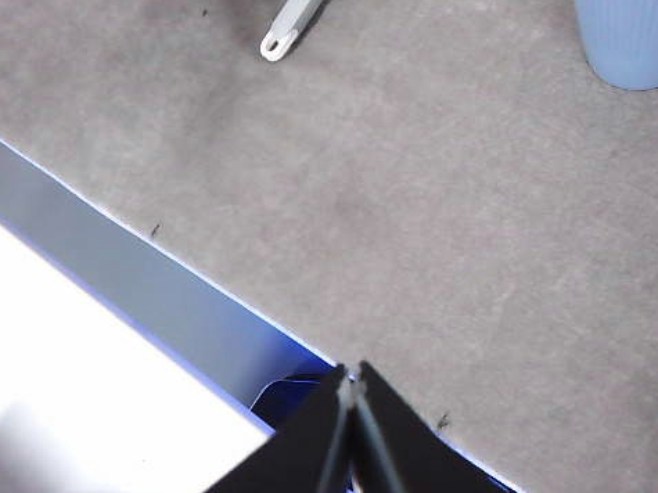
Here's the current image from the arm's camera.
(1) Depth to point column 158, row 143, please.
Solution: The camera is 42.2 centimetres from point column 158, row 143.
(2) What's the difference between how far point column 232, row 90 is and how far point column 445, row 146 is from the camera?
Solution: That's about 6.2 centimetres.
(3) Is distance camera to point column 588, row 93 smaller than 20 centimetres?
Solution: No.
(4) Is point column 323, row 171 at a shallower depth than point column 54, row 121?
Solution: Yes.
